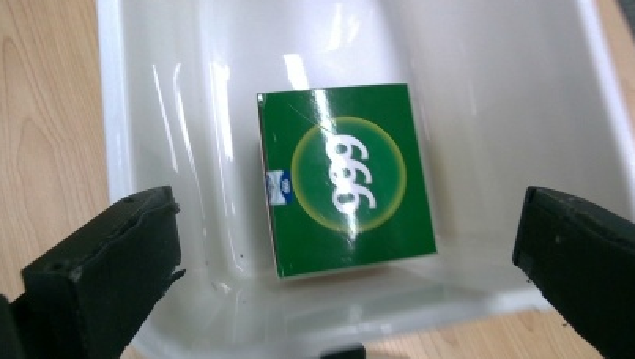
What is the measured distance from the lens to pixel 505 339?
23.9 cm

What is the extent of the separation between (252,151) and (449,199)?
14.6 cm

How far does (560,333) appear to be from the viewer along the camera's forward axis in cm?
24.5

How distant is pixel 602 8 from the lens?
29.9 cm

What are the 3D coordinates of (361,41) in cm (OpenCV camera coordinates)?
(3.4, -10.6, 26.2)

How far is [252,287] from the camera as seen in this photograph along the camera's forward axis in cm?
21.9

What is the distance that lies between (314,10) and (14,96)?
0.215 metres

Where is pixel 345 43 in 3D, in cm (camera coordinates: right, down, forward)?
(2.2, -10.4, 25.9)

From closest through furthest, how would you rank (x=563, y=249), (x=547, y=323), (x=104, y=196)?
(x=563, y=249) → (x=104, y=196) → (x=547, y=323)

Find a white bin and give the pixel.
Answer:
(495, 84)

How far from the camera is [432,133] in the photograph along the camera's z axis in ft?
0.856

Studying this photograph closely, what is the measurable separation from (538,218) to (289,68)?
0.672 ft

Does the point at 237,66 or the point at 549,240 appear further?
the point at 237,66

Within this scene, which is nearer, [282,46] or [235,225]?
[235,225]

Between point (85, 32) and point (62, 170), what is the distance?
100 millimetres

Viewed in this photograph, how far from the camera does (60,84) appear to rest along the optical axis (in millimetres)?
230

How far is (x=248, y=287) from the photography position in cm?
21.9

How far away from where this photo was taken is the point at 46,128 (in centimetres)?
22.5
